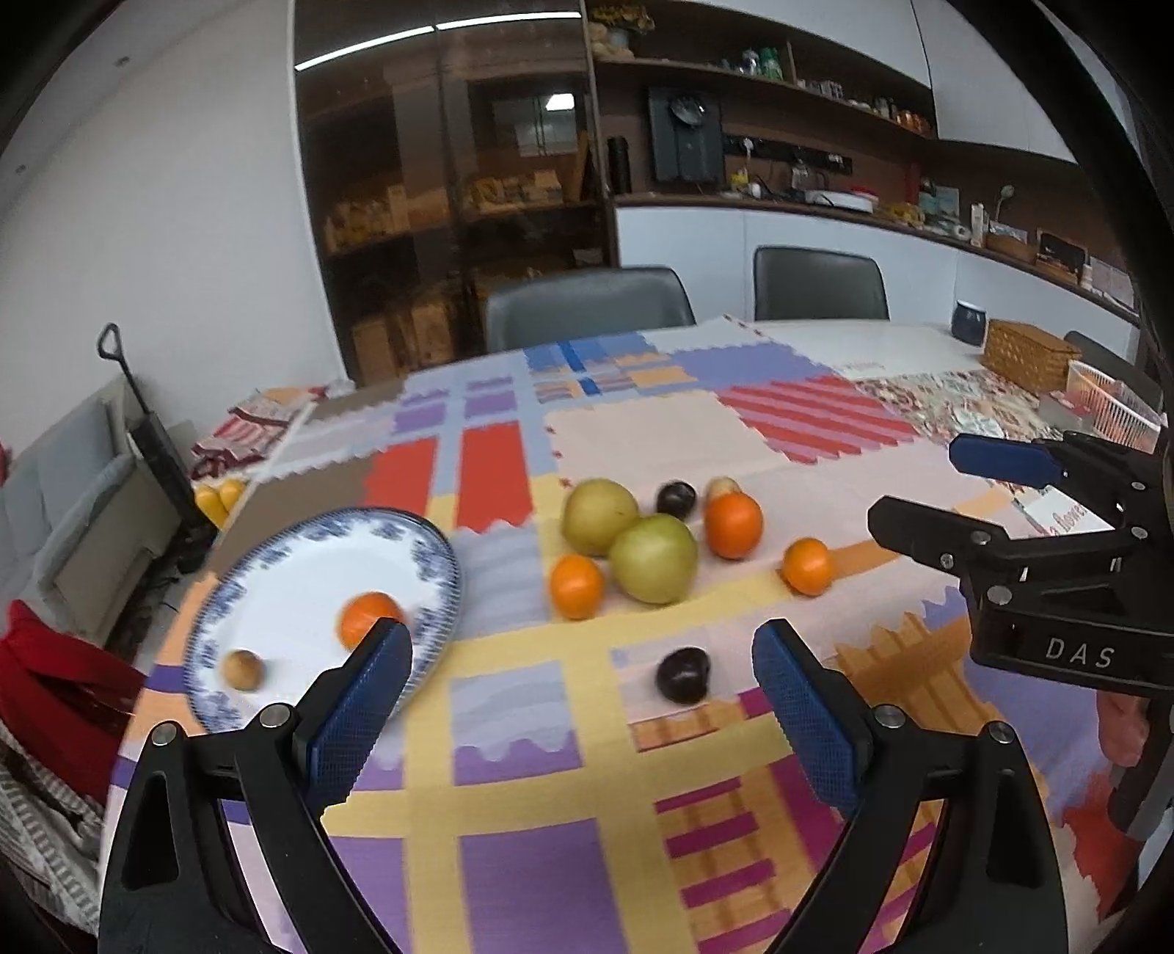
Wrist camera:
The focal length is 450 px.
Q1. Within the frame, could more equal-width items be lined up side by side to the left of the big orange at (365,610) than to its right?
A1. no

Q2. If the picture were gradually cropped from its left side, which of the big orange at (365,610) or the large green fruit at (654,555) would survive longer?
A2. the large green fruit

